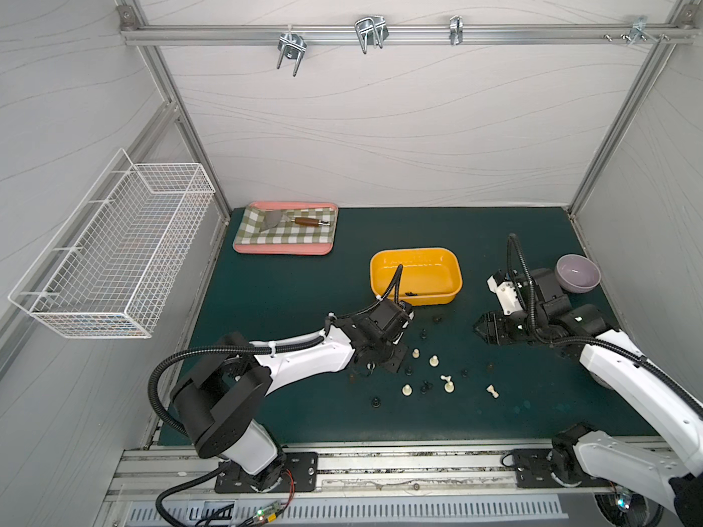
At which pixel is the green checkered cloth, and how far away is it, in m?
(286, 230), 1.173 m
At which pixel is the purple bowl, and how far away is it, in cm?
(574, 273), 104.9 cm
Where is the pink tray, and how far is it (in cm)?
(265, 248), 112.9 cm
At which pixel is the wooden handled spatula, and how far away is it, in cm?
(272, 217), 120.7 cm
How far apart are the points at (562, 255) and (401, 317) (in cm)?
58.2
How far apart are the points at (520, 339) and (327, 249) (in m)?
0.625
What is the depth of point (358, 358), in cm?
62.9
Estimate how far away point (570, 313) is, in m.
0.578
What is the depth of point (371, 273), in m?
0.998
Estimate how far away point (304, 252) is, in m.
1.136
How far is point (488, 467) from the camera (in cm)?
76.8
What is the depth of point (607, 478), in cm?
59.7
